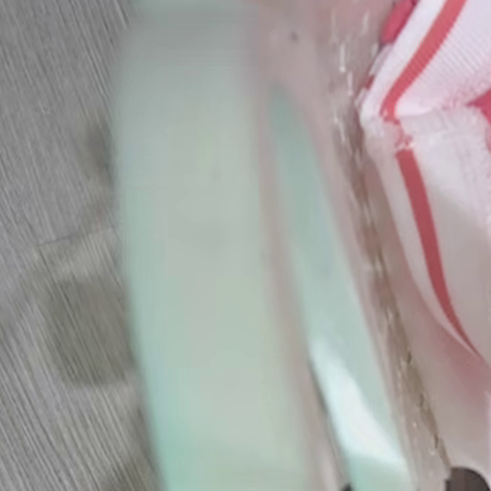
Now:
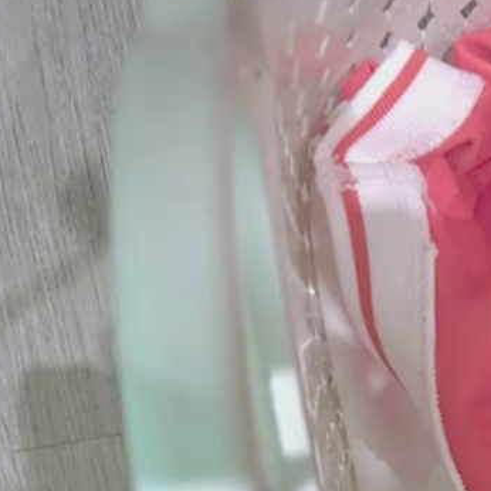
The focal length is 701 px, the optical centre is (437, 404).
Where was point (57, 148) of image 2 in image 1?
out of view
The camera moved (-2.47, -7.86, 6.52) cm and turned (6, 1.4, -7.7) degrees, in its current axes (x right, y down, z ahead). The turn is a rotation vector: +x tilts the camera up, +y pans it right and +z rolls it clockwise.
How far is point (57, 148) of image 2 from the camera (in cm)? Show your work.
Same point in image 1: out of view, so can't triangulate
Depth by eye ≈ 23.6 cm
